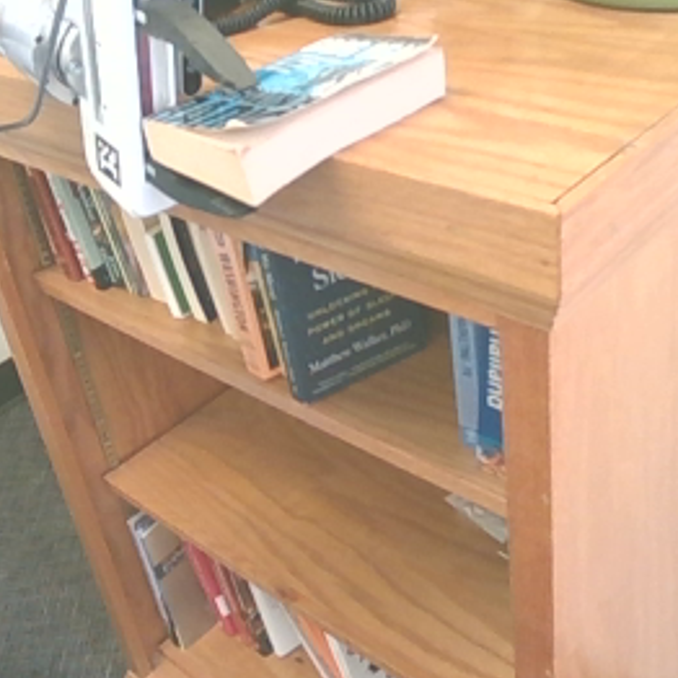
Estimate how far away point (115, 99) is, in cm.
66.6
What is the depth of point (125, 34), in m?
0.623
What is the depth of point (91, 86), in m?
0.691
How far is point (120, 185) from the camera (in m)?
0.714
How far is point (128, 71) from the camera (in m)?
0.639
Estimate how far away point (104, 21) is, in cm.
63.4
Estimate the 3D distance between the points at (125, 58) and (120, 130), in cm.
5.9
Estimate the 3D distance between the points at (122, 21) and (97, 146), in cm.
12.3
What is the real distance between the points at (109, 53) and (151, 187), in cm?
9.6
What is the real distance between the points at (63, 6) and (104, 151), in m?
0.105
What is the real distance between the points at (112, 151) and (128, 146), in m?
0.027
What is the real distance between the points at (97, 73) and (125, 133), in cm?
4.5
